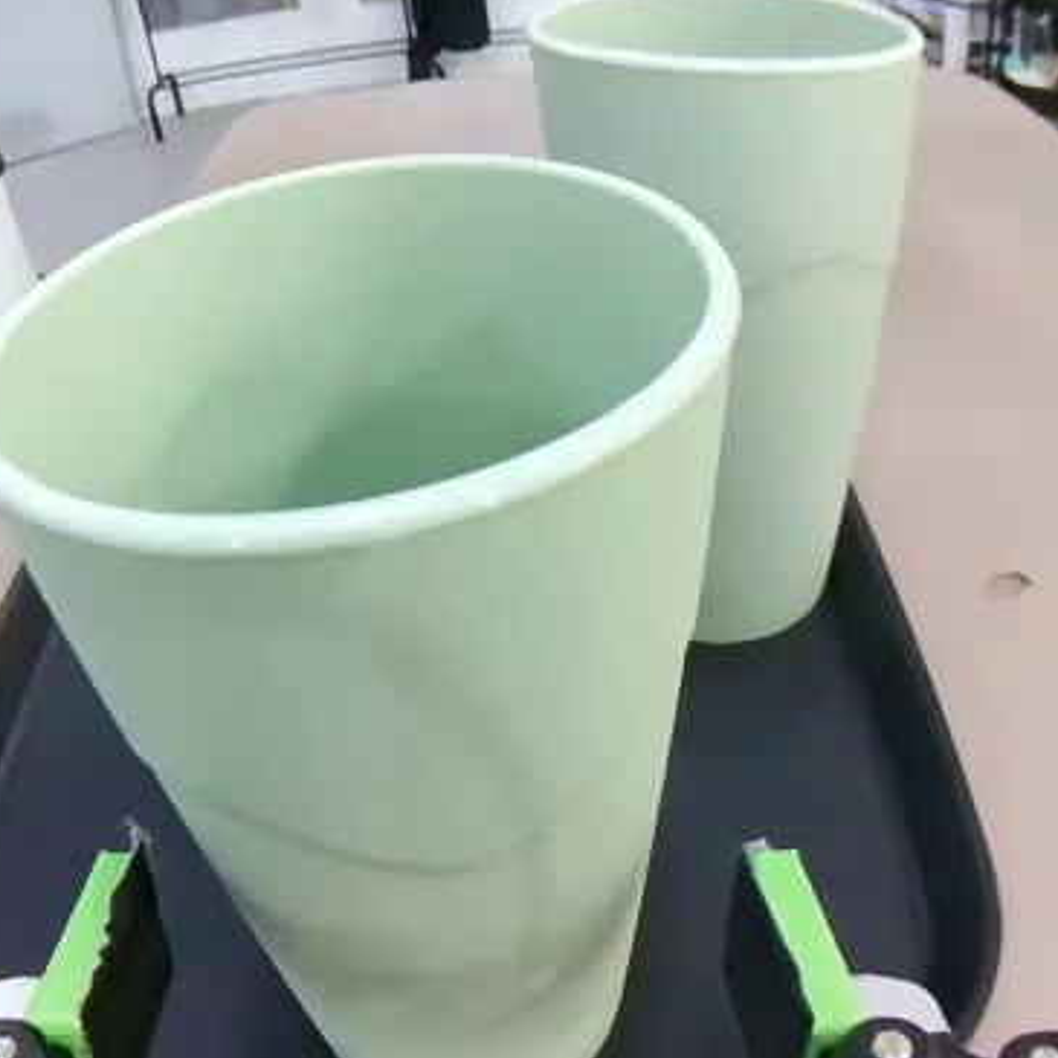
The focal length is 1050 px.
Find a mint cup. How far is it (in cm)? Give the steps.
Location: (349, 444)
Opposite edges: (273, 960), (382, 161)
Apparent size = sqrt((382 - 273)^2 + (960 - 161)^2) = 806 px
Real size ≈ 11.9 cm
Distance = focal length * real size / apparent size = 1050 * 11.9 / 806 = 15.5 cm
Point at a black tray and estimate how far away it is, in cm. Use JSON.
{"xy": [818, 729], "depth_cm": 25.5}
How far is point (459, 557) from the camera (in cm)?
8.3
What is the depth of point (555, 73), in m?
0.20
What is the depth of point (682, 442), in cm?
9.3
